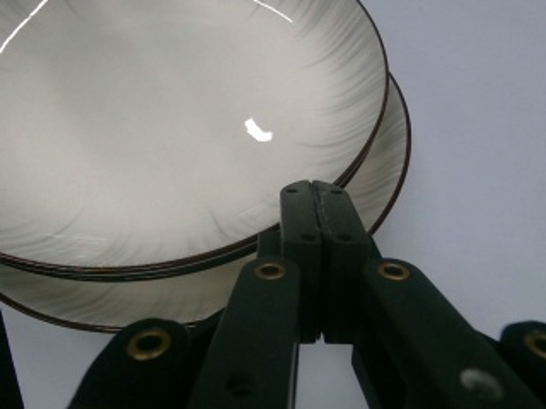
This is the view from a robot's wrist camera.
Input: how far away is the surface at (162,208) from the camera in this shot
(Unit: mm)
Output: about 161 mm
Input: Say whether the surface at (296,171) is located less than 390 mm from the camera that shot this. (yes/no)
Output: yes
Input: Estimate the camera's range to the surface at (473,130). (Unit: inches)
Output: about 7.2 in
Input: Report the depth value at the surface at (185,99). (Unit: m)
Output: about 0.186 m
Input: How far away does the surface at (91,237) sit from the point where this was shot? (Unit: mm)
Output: about 146 mm
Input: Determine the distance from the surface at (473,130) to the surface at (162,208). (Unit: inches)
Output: about 6.1 in
